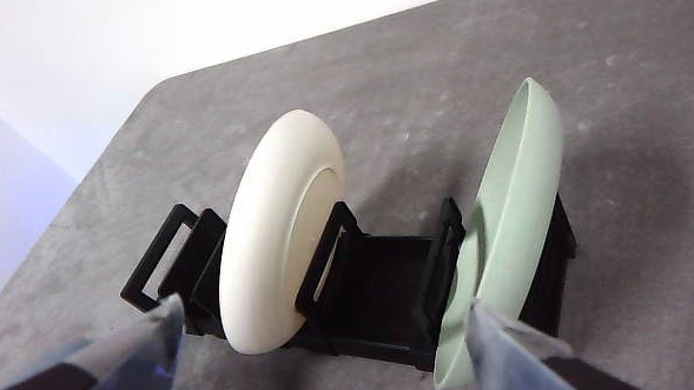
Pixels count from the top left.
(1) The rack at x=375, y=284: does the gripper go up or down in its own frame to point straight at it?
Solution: down
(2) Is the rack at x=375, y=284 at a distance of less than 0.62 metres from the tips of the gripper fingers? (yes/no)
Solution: yes
